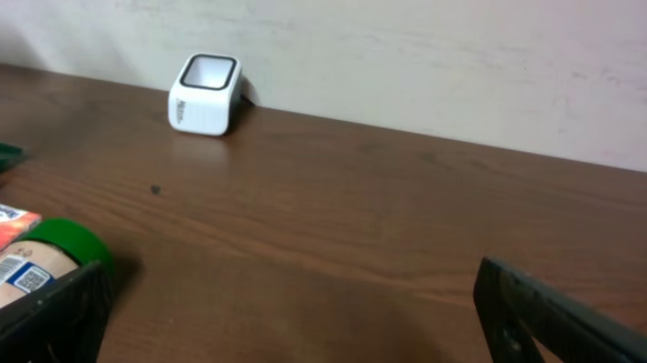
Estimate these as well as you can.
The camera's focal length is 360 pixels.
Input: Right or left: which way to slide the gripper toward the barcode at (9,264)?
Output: Going by the photo, left.
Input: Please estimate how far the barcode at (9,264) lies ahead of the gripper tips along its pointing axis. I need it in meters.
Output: About 0.10 meters.
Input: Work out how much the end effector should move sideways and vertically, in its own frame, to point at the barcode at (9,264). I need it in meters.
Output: It's 0.17 meters to the left and 0.07 meters down.
